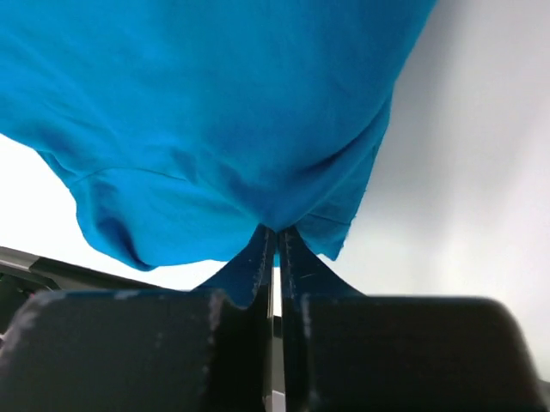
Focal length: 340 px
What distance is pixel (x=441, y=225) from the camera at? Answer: 5.7 inches.
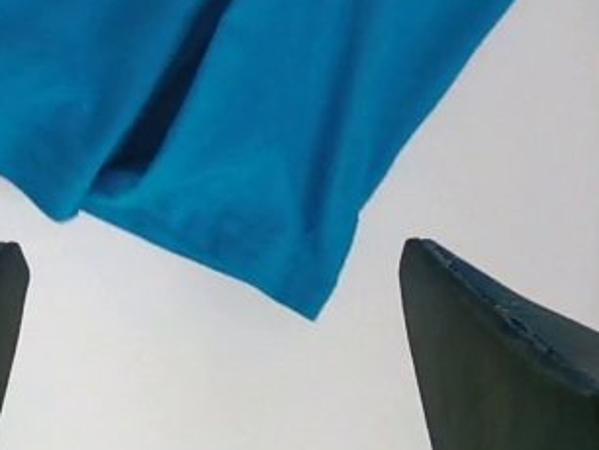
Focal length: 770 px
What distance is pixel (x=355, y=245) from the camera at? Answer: 13.9 inches.
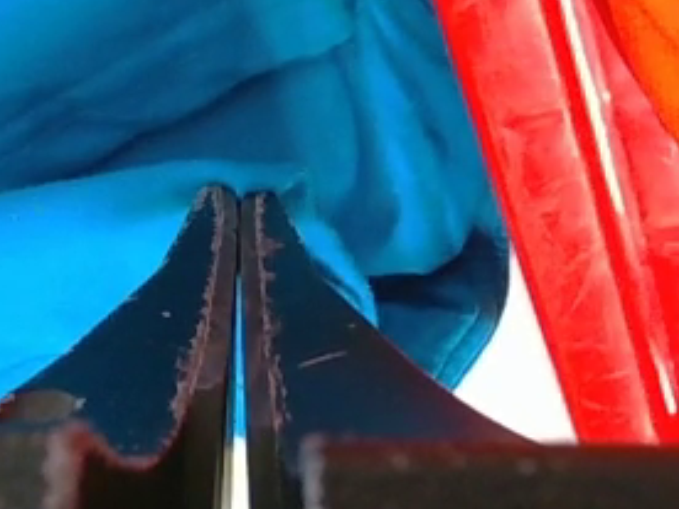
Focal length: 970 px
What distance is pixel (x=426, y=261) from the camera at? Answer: 9.1 inches.
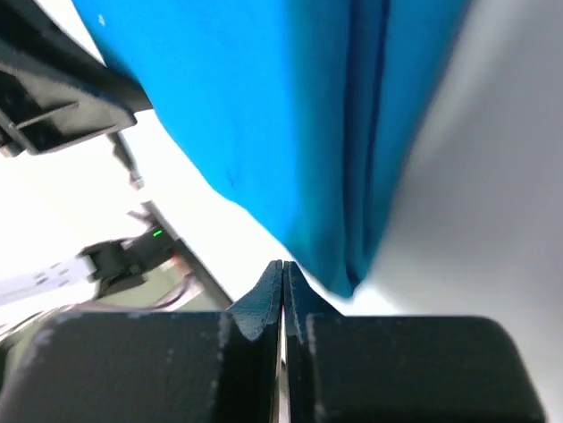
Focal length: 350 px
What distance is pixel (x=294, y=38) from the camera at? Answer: 3.5 inches.
